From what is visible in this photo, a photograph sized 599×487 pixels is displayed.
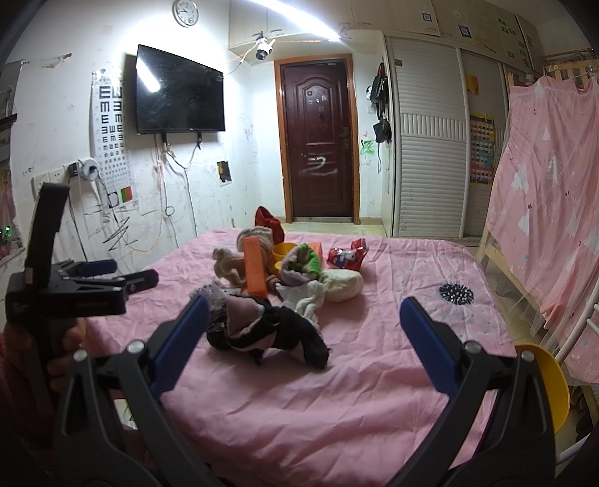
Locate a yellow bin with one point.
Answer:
[546, 378]

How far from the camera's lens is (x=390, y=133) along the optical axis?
1761mm

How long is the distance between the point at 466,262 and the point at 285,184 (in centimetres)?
254.6

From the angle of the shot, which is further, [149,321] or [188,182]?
[188,182]

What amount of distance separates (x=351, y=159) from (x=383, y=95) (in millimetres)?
987

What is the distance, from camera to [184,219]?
1.43m

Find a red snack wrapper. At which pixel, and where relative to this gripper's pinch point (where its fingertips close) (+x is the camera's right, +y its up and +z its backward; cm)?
(346,257), offset (6.0, 0.6, -19.8)

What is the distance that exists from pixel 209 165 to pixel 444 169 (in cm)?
203.4

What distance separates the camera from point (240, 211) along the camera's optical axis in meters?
2.29

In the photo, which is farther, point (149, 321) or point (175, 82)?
point (175, 82)

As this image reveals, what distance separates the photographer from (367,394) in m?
0.15

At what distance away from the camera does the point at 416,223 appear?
78.61 inches

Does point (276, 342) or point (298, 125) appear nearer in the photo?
point (276, 342)

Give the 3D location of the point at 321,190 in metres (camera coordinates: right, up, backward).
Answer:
(0.217, 0.555, -2.752)

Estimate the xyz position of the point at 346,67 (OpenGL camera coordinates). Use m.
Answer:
(0.491, 1.911, -2.068)

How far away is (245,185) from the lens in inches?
93.27

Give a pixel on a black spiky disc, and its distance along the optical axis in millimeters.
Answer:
(456,292), 260 millimeters

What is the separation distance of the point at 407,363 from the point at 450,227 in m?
2.23

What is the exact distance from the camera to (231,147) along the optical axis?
6.597 ft

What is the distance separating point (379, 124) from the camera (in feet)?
5.89
